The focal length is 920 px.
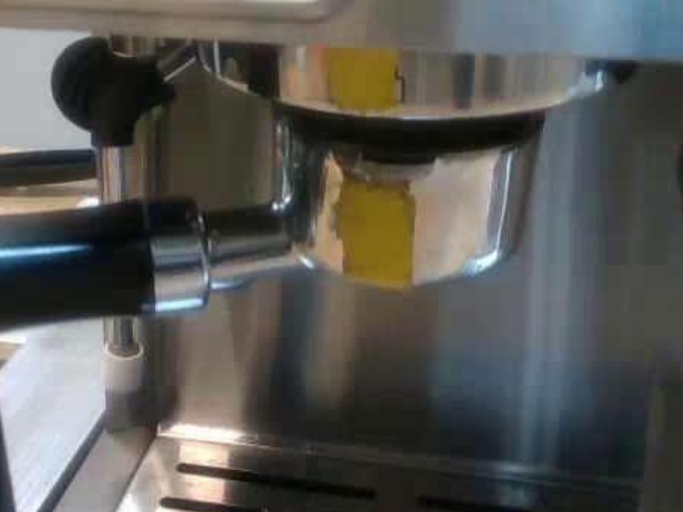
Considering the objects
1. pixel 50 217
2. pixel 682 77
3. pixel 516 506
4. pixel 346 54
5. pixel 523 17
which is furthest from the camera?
pixel 516 506

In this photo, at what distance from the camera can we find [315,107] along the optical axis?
0.166m

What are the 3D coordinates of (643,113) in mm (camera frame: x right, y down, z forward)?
(81, -38, 250)

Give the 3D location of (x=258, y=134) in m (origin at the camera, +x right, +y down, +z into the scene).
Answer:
(-0.024, -0.036, 0.271)

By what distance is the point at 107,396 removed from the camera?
12.64 inches

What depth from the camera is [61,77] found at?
0.849 ft

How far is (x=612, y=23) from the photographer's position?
13.1 centimetres

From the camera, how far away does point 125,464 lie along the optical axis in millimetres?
309

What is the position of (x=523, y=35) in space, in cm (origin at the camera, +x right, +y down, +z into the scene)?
(2.6, -3.2, 13.4)

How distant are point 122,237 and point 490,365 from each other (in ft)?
0.447

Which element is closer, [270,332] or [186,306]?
[186,306]

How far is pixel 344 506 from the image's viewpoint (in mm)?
289

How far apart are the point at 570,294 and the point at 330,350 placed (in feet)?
0.254

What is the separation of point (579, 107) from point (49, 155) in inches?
17.67

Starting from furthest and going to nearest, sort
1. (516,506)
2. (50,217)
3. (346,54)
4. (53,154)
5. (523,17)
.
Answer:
(53,154) → (516,506) → (50,217) → (346,54) → (523,17)

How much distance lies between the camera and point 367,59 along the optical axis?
0.505 ft

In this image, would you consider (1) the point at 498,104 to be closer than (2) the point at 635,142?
Yes

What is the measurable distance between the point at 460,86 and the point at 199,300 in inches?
3.30

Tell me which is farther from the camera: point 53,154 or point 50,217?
point 53,154

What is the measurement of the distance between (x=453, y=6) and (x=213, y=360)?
0.647 feet

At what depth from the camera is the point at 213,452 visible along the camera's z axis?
1.015 feet

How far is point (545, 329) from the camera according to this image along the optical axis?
0.282 m

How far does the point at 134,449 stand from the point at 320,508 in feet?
0.234
